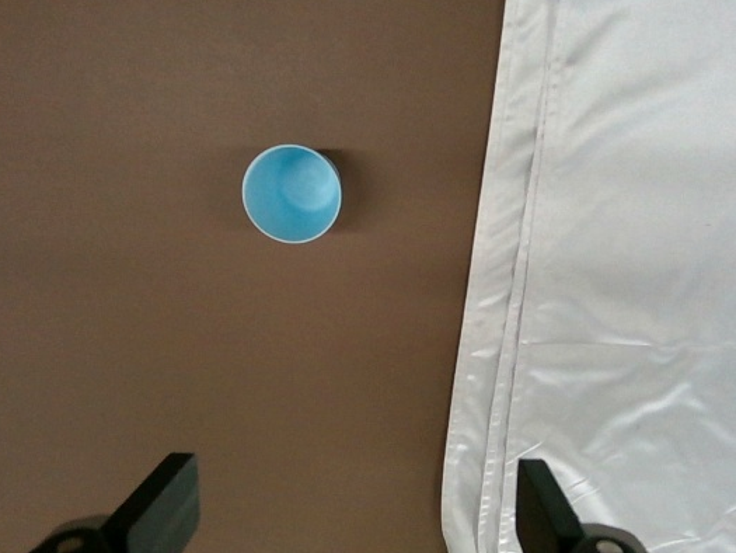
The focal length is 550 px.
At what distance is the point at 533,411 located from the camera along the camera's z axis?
54.8 cm

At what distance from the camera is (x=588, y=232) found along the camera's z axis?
493 millimetres

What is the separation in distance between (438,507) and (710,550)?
30.9 centimetres

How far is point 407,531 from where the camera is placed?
0.602m

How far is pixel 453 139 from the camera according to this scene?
48.0cm

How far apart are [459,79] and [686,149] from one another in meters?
0.211

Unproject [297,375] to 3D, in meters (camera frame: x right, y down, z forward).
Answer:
(-0.071, 0.100, 0.556)

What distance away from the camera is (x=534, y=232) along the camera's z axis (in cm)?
49.6

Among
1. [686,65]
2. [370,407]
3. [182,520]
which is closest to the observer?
[182,520]

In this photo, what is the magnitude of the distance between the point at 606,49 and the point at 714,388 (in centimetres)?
34.7

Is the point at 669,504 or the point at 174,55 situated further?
the point at 669,504

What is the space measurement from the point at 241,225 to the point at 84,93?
0.581 feet

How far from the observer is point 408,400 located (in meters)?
0.556

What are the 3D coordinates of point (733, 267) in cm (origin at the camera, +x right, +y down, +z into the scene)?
(34.4, -0.9, 49.2)

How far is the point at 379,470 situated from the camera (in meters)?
0.582

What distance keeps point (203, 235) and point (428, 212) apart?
213 millimetres

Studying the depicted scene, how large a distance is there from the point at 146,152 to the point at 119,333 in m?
0.184

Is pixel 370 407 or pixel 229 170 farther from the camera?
pixel 370 407

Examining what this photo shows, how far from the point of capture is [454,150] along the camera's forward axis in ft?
1.584

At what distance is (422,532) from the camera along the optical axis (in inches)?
23.69

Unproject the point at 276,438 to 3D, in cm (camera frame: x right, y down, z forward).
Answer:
(-9.6, 17.1, 57.9)

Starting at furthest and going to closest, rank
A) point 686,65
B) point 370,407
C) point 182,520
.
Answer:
point 370,407 > point 686,65 > point 182,520
